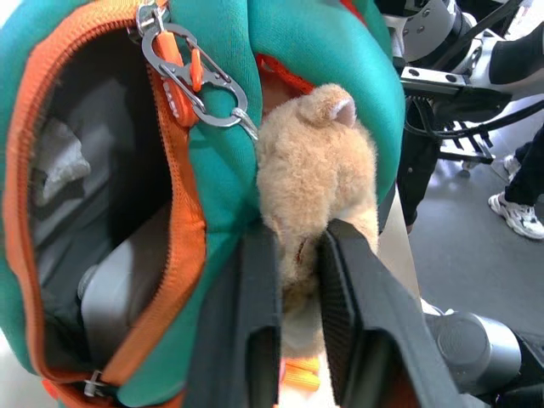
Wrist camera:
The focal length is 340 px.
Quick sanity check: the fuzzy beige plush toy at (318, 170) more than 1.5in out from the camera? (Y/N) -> Y
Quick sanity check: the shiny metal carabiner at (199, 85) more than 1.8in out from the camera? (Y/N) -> Y
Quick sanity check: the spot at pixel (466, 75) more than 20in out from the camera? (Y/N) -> N
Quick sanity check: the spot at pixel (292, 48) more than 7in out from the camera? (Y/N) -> N
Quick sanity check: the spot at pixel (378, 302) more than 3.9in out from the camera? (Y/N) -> N
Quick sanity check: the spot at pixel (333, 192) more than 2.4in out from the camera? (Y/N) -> Y
